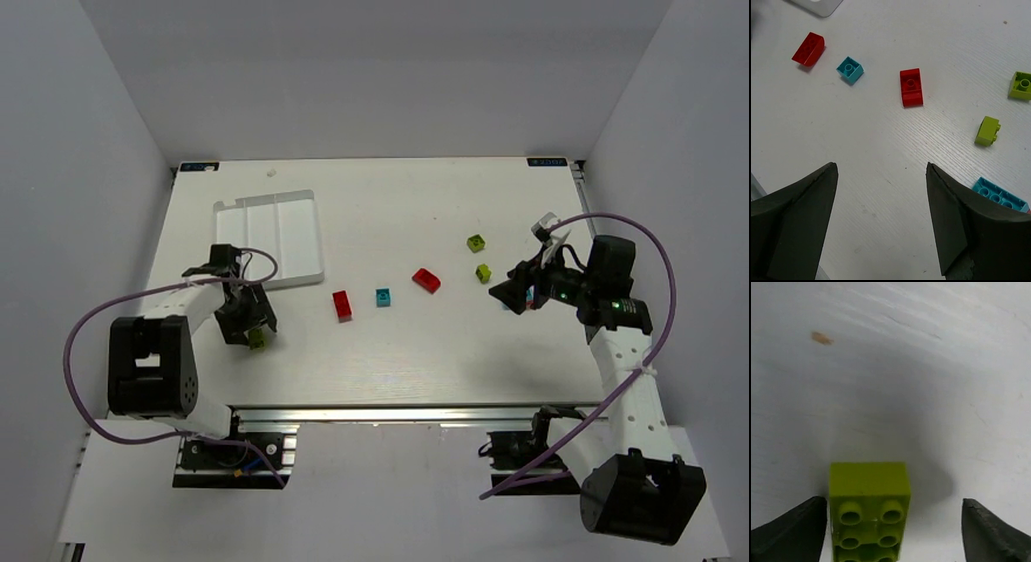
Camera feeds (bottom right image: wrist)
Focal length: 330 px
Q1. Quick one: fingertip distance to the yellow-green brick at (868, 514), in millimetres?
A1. 20

